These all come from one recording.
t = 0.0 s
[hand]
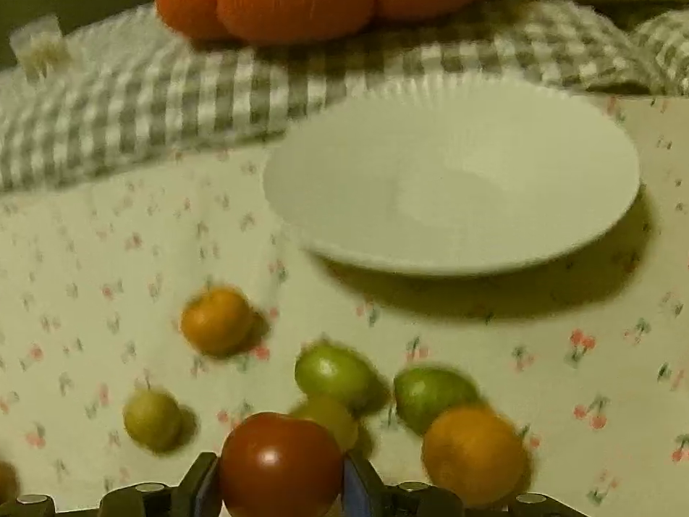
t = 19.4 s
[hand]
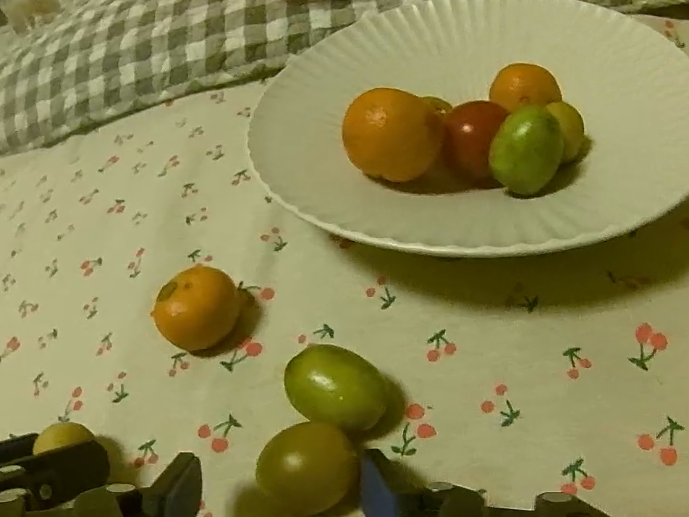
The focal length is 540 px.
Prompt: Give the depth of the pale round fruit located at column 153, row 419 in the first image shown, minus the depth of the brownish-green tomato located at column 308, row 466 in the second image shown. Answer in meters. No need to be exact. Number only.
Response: 0.07

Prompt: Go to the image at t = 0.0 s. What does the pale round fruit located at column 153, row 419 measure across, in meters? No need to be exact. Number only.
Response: 0.03

